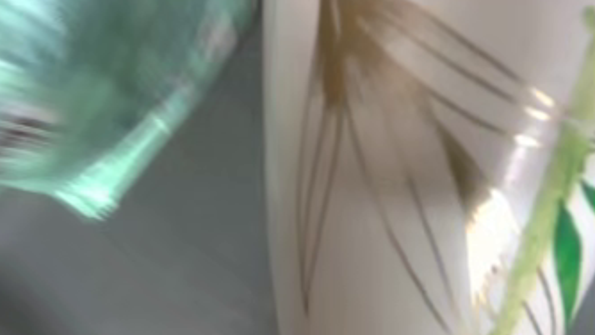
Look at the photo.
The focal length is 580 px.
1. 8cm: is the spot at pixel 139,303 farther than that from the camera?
Yes.
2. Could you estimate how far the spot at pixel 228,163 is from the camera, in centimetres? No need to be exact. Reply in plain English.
Along the camera's viewing axis, the spot at pixel 228,163 is 16cm out.
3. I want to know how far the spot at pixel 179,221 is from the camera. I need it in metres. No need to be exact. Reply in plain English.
The distance between the lens and the spot at pixel 179,221 is 0.17m.
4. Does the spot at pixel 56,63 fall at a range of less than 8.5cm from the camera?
No.
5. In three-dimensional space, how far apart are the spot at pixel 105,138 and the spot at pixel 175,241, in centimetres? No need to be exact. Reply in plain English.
The actual distance between the spot at pixel 105,138 and the spot at pixel 175,241 is close to 4cm.
